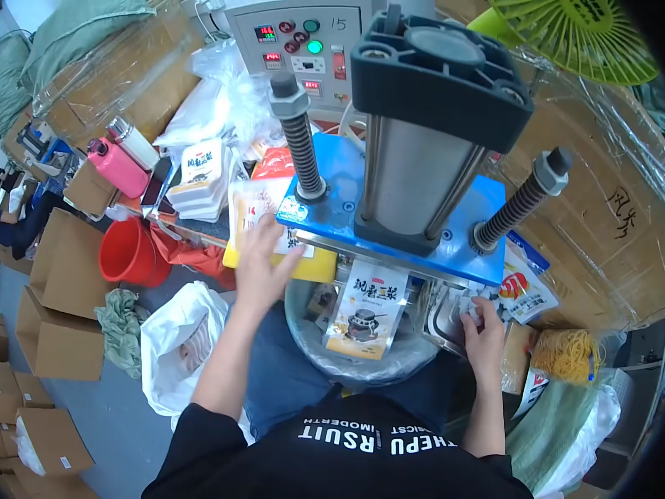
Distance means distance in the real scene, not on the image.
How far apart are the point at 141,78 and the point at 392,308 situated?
82.5cm

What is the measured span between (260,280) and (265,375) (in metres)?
0.239

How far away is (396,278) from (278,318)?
28.5 cm

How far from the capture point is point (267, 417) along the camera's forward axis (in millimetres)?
394

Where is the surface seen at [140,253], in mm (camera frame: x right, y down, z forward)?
(-895, 25, 953)

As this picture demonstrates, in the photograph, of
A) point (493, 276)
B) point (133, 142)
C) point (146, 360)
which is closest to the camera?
point (493, 276)

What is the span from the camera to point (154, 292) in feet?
3.862

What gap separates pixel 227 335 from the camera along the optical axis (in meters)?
0.300

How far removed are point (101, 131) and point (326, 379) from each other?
0.876 meters

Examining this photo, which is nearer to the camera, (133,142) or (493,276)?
(493,276)

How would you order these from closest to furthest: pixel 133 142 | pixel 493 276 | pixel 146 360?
1. pixel 493 276
2. pixel 133 142
3. pixel 146 360

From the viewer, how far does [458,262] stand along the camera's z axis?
220mm

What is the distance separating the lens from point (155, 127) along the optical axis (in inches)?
24.38

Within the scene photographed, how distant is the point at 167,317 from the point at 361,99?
2.825 ft

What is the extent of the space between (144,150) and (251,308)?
1.973 ft

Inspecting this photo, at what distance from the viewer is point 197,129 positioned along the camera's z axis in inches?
22.35

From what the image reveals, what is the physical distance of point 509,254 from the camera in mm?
309

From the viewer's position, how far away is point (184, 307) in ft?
2.289

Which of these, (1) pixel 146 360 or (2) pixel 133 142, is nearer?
(2) pixel 133 142

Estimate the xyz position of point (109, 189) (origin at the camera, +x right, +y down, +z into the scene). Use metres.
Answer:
(-0.686, -0.186, 0.552)

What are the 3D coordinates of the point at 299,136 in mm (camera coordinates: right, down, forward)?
(-23, -83, 174)

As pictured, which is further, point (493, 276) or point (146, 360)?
point (146, 360)

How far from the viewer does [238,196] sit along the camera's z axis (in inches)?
17.62
